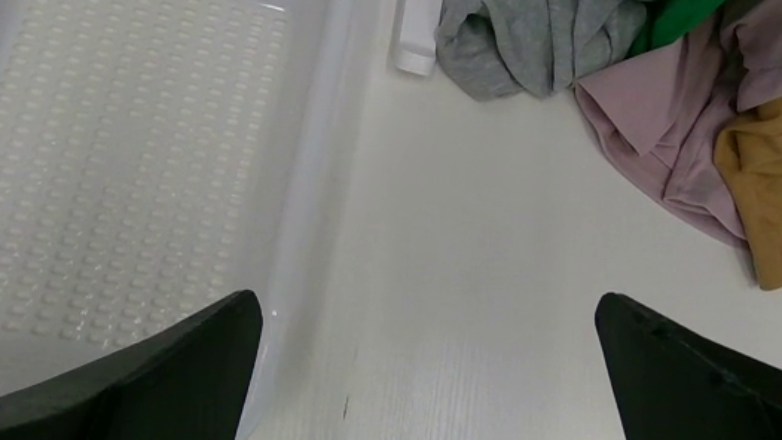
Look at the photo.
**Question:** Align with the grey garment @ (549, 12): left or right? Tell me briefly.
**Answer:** With respect to the fingers, the grey garment @ (549, 12) is located on the right.

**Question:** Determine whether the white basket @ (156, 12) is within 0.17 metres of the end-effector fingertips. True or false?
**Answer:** False

